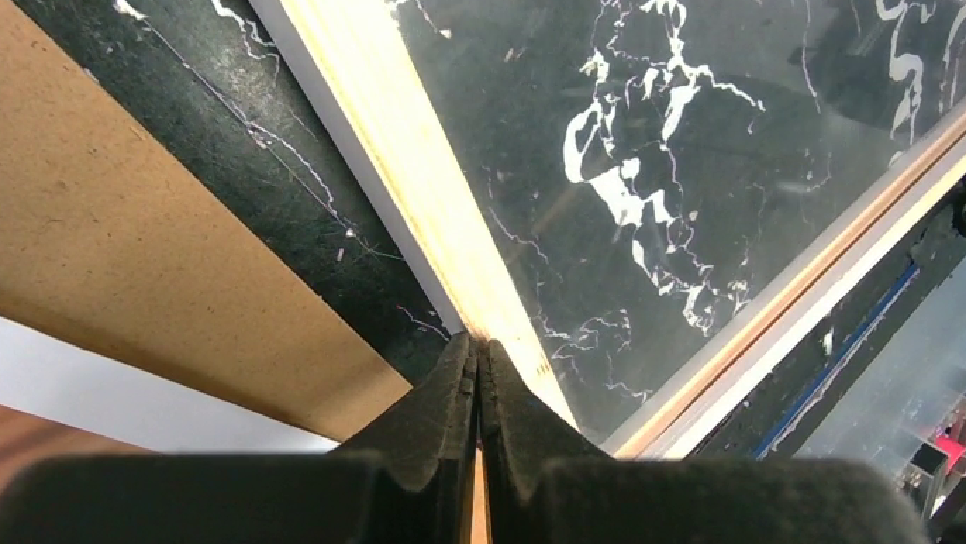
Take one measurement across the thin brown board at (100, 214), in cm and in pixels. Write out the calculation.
Actual size ~ 3.8 cm
Endpoints: (4, 315), (163, 149)
Apparent size = sqrt((163 - 4)**2 + (315 - 149)**2) = 230 px
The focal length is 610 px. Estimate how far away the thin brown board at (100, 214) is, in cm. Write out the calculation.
Depth = focal length * actual size / apparent size = 610 * 3.8 / 230 = 10.1 cm
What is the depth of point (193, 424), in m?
0.13
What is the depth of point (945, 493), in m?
0.80
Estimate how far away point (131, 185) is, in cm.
10.3
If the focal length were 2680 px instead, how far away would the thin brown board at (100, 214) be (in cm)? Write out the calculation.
Depth = focal length * actual size / apparent size = 2680 * 3.8 / 230 = 44.3 cm
